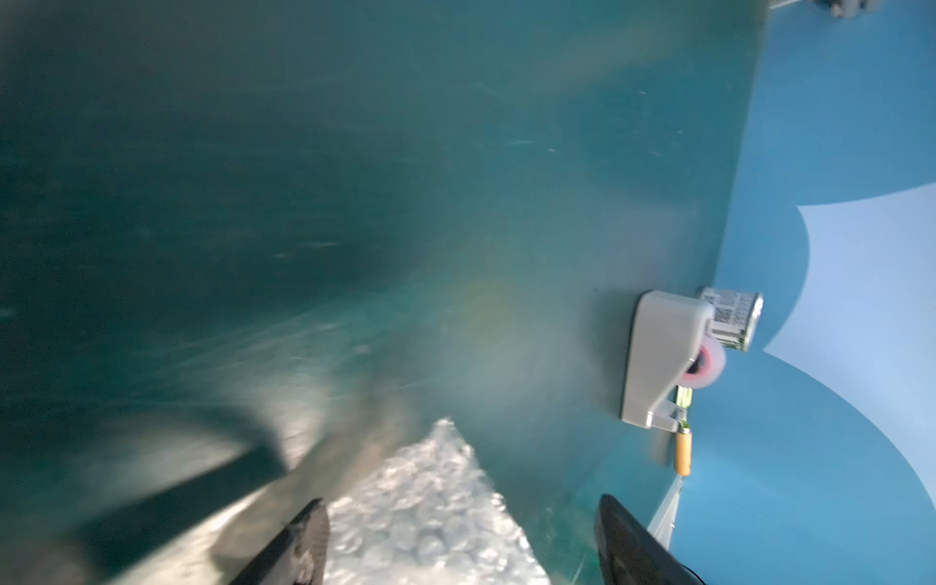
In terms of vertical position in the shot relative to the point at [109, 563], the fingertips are further up.
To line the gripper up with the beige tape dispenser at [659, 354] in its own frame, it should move 166mm right and 77mm down.
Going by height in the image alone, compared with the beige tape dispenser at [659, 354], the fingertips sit lower.
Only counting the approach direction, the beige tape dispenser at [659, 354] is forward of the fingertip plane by 166mm.
